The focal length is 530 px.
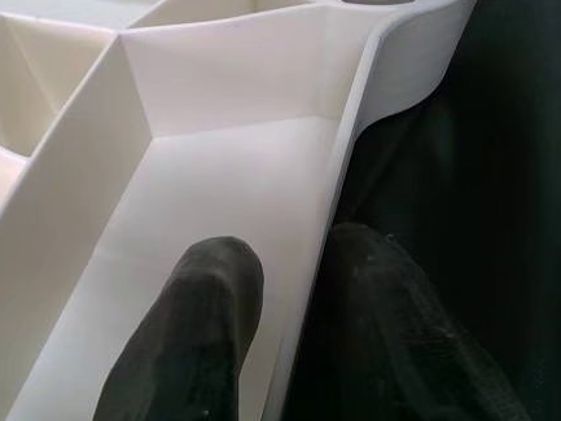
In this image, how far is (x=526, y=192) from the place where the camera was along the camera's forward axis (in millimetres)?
135

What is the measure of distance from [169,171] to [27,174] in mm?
51

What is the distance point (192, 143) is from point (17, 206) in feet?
0.204

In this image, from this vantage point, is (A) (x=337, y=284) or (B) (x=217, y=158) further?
(B) (x=217, y=158)

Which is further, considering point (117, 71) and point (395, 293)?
point (117, 71)

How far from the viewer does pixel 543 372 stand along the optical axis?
0.357 feet

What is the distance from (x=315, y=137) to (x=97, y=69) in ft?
0.203

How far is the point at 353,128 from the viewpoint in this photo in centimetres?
11.2

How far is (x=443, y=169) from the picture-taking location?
141 millimetres

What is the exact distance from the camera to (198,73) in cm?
13.4

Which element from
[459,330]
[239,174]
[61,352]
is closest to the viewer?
[459,330]

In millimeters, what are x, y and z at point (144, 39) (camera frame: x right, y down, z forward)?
(-34, -42, 127)

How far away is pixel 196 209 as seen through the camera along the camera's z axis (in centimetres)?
14.2

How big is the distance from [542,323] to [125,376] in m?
0.091

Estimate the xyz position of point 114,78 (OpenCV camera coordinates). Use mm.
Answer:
(-42, -33, 128)

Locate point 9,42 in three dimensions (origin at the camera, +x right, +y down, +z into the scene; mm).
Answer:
(-70, -44, 129)

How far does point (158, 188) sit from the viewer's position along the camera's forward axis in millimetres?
146

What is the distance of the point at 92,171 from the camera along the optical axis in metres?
0.127

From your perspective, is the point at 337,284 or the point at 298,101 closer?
the point at 337,284

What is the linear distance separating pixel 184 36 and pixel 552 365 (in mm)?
109

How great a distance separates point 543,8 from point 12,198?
6.67 inches

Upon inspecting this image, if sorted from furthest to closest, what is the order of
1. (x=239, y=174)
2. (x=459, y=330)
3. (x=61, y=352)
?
(x=239, y=174) > (x=61, y=352) > (x=459, y=330)

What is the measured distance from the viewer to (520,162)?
141 millimetres
